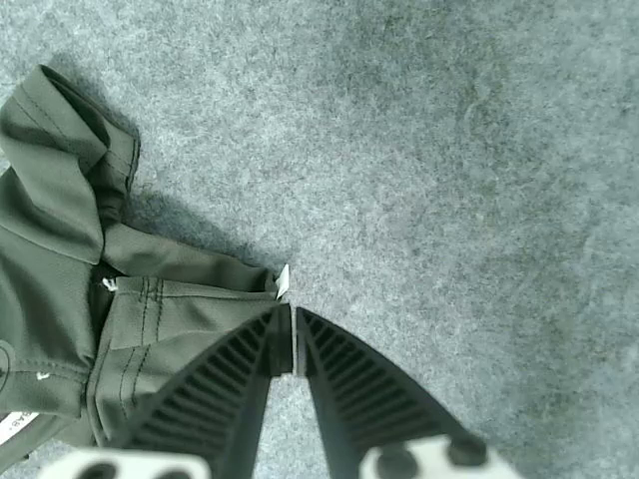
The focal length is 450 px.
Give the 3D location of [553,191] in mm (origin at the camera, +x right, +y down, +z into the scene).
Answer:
(112, -23, 216)

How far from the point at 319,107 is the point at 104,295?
135 millimetres

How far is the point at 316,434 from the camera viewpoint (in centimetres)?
25.3

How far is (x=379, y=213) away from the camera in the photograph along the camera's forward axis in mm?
223

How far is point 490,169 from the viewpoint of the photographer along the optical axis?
21.5cm

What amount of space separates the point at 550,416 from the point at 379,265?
0.409ft

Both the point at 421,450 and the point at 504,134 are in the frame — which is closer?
the point at 421,450

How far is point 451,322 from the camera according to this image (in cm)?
23.4

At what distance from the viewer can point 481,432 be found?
24.7 cm

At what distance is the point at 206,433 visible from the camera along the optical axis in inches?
3.25

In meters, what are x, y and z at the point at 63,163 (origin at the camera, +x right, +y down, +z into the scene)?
(-0.111, -0.034, 0.198)

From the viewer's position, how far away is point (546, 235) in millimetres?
221

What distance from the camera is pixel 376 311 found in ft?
0.769

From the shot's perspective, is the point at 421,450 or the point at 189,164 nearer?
the point at 421,450

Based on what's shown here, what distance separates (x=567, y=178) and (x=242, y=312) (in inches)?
6.48

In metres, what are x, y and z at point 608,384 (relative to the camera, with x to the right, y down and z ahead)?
(0.152, 0.076, 0.236)

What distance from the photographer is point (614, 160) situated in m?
0.211

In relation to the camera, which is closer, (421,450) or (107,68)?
(421,450)

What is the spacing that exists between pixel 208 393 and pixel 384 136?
156 mm

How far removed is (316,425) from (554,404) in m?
0.128

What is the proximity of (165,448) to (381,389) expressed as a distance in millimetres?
42
